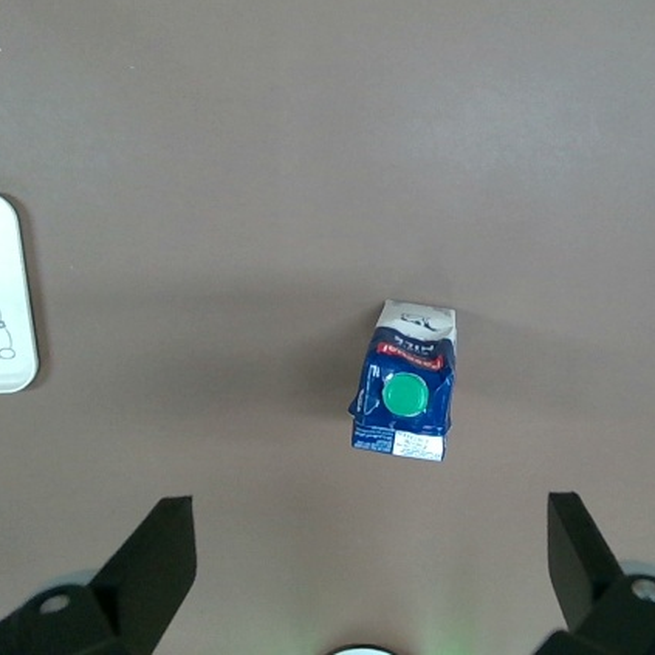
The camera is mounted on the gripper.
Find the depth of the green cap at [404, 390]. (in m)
0.446 m from the camera.
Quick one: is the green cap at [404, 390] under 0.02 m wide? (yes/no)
no
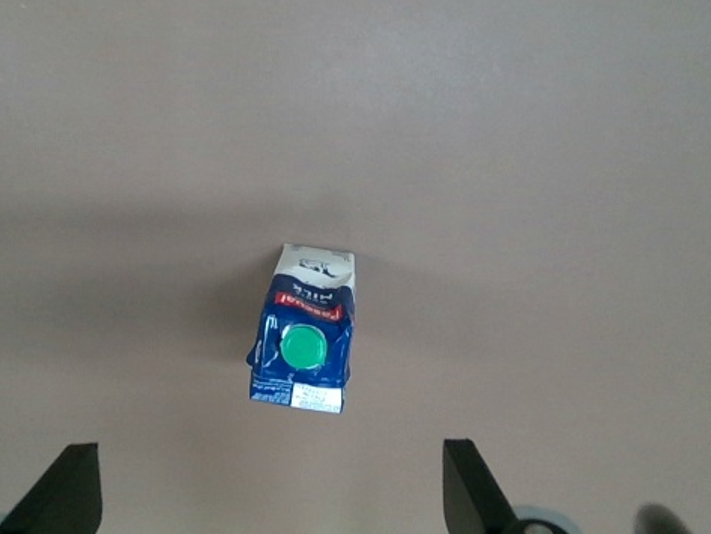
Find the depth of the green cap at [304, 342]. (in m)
0.426 m from the camera.
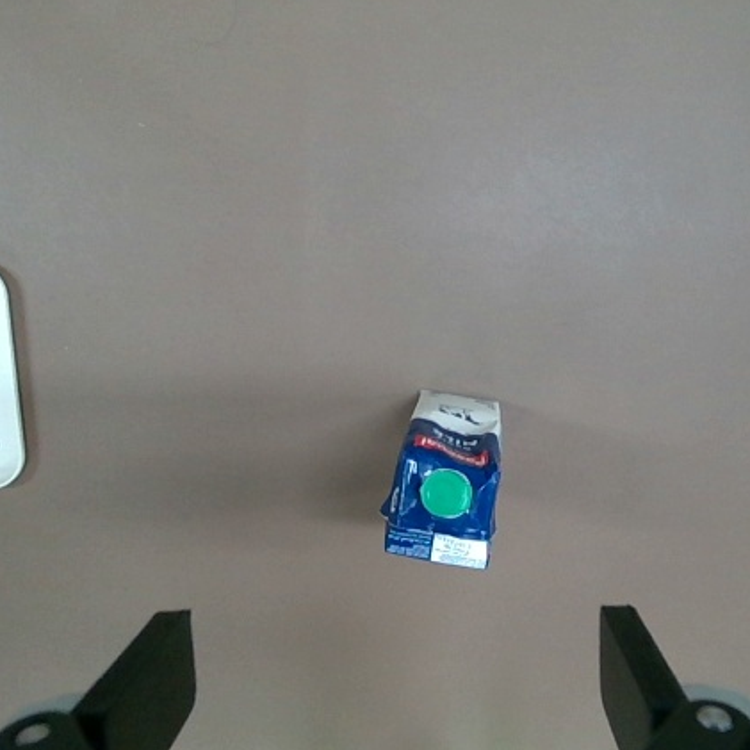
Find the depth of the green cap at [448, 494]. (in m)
0.455 m from the camera.
